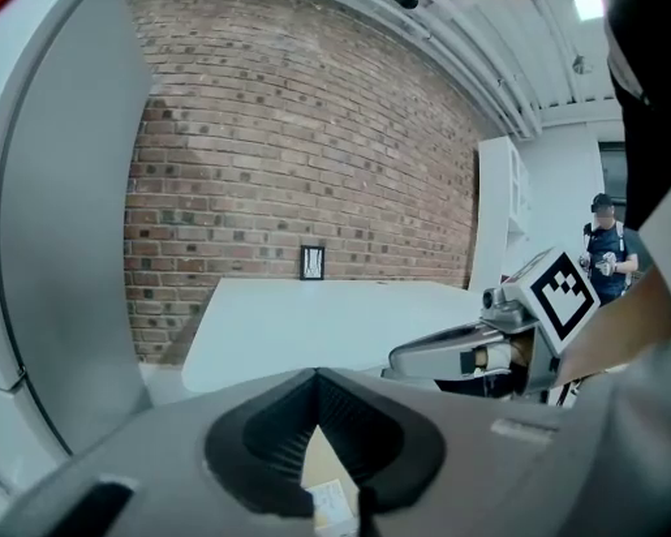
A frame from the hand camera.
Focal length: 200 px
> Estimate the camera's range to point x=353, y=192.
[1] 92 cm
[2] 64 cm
1
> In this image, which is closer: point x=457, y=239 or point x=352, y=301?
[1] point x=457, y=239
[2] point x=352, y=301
2
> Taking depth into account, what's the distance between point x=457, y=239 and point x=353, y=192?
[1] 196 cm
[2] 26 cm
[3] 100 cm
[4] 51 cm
3
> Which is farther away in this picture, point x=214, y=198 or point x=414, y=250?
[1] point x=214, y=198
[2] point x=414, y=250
2
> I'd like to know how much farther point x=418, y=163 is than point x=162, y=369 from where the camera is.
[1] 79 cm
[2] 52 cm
2
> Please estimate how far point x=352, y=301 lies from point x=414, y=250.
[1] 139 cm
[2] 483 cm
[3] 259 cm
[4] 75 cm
4
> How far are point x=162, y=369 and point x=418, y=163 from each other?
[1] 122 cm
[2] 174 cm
2
